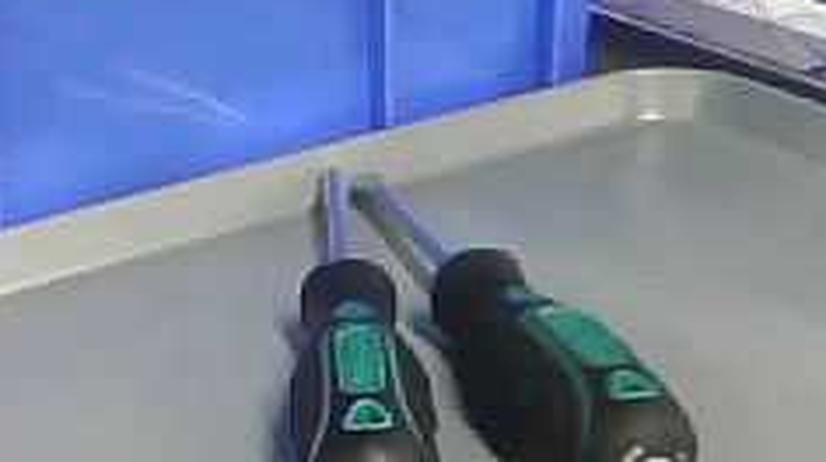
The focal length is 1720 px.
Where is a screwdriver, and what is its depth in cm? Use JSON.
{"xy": [561, 400], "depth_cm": 35.8}
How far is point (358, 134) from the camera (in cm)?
54.2
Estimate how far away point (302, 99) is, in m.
0.538
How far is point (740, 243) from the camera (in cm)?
48.3
